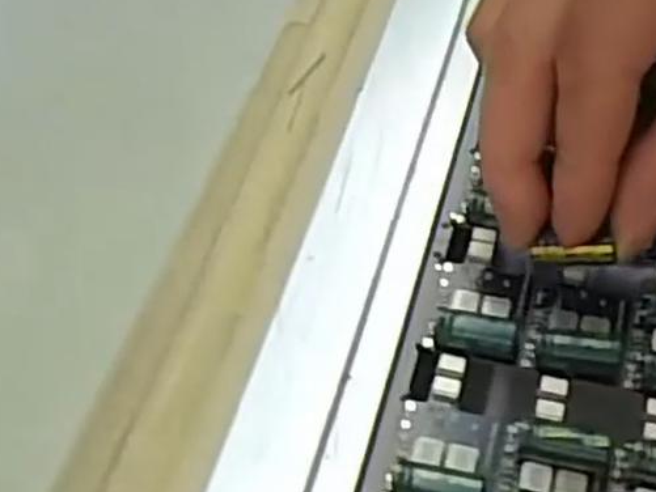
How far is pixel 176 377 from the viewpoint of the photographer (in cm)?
23.1

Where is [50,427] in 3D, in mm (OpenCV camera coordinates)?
(-67, 44, 230)

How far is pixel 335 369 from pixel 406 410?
2.0 cm

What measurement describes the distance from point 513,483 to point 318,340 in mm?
59

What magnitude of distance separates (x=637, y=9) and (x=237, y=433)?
0.429 ft

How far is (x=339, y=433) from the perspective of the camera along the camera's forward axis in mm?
224

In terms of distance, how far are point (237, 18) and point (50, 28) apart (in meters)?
0.060

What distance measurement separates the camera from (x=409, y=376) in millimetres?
236

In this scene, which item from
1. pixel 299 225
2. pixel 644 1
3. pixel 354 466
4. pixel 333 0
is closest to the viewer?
pixel 644 1

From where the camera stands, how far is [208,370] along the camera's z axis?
0.758ft

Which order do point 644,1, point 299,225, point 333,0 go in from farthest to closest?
1. point 333,0
2. point 299,225
3. point 644,1

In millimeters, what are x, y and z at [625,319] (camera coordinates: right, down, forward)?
(77, 19, 241)

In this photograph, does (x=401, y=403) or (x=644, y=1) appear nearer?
(x=644, y=1)

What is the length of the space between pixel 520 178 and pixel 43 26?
0.552ft

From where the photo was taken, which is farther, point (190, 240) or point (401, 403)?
point (190, 240)

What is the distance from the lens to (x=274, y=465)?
0.714 ft

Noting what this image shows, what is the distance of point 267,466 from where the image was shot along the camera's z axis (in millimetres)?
217

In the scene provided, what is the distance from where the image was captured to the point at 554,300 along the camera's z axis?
244 mm

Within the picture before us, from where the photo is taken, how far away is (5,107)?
28.9 centimetres

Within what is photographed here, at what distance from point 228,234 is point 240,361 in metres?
0.040

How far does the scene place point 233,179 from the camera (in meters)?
0.268

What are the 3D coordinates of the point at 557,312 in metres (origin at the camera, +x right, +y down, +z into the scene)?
(0.059, 0.017, 0.241)
